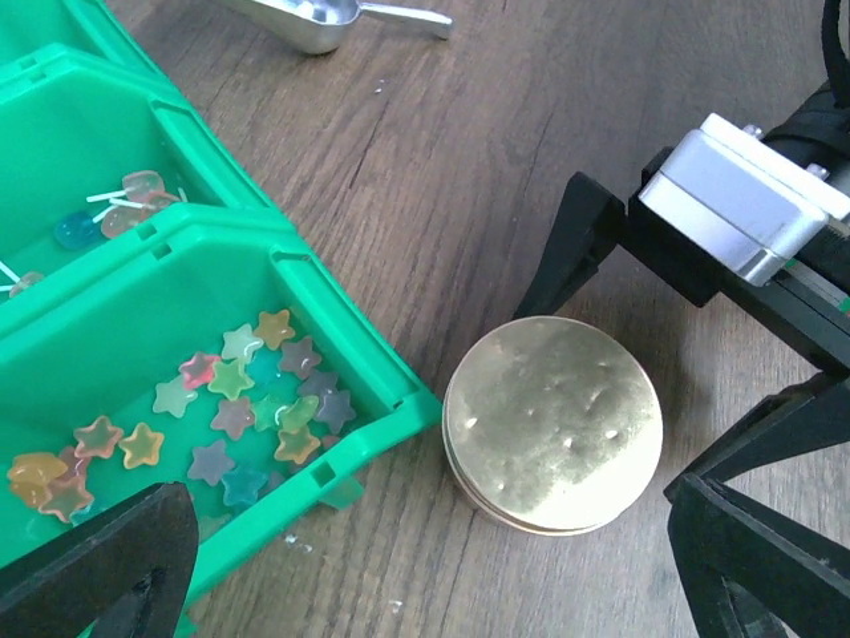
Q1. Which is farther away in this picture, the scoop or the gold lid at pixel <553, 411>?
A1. That would be the scoop.

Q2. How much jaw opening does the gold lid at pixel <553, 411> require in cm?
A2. It measures about 8.2 centimeters.

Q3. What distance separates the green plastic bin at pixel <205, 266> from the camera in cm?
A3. Approximately 22.6 centimeters.

